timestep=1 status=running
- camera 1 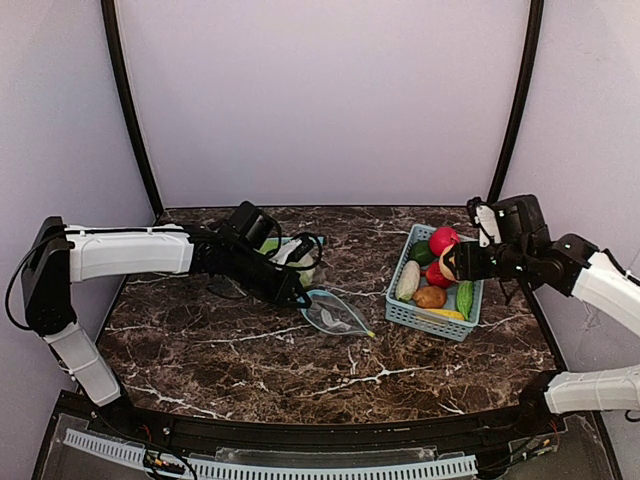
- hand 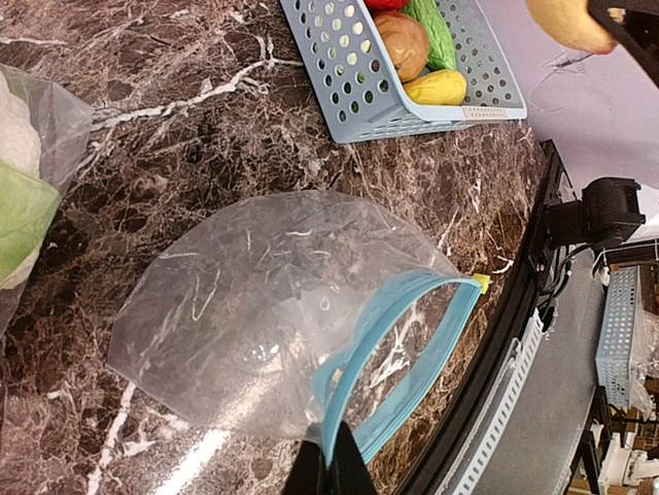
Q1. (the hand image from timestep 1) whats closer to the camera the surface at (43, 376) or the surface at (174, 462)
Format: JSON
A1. {"answer": "surface at (43, 376)"}

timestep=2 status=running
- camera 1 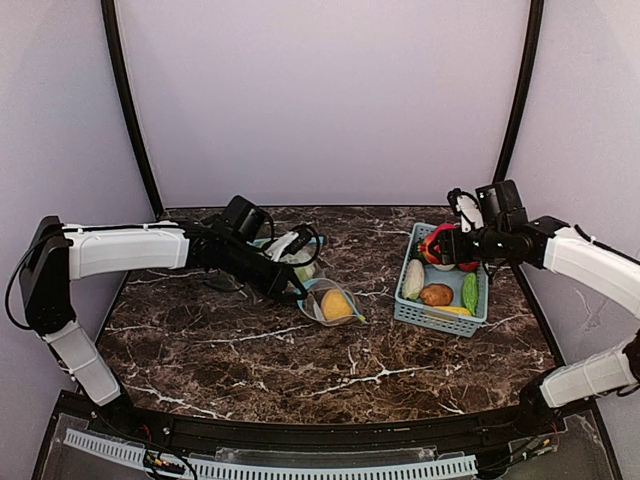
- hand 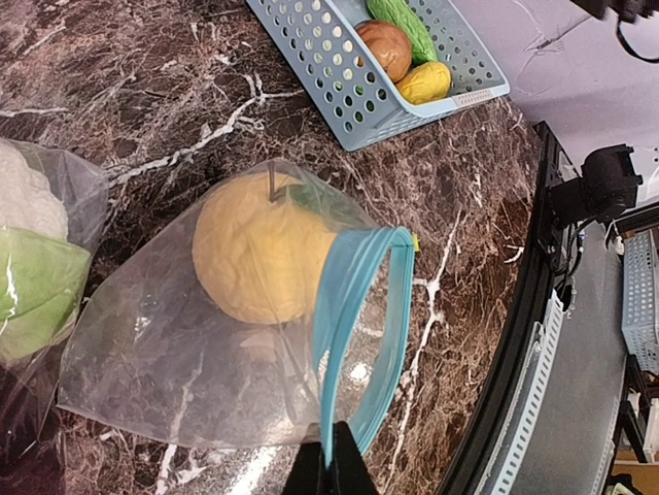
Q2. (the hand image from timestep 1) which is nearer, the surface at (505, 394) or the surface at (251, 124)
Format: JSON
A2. {"answer": "surface at (251, 124)"}

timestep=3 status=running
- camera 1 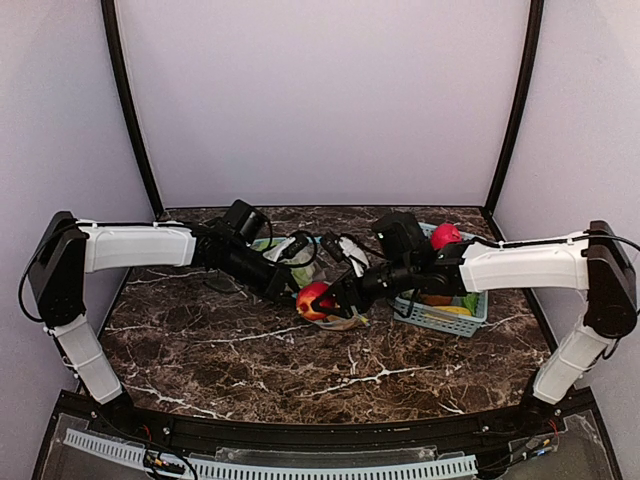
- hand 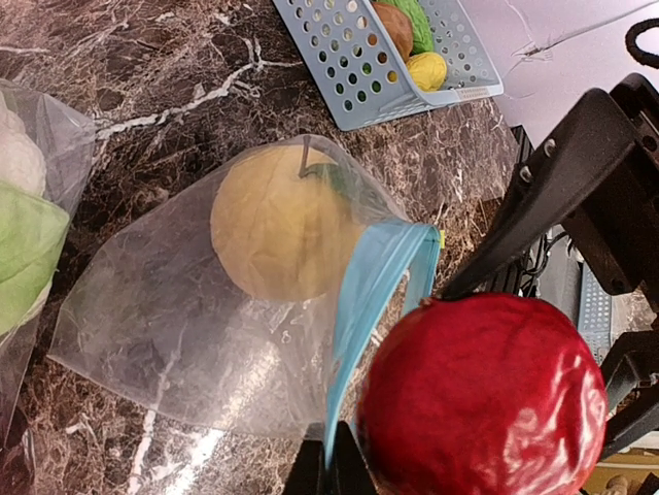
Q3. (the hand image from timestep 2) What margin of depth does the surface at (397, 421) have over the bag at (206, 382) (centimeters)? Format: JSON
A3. {"answer_cm": 7.4}

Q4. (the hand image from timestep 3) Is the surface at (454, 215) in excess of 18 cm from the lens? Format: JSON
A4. {"answer": true}

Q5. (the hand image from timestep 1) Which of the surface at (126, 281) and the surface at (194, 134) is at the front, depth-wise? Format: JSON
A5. {"answer": "surface at (126, 281)"}

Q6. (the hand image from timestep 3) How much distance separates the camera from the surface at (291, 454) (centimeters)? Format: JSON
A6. {"answer_cm": 20.5}

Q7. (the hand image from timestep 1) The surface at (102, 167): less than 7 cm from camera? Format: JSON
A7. {"answer": false}

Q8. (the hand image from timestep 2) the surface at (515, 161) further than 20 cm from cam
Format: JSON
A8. {"answer": true}

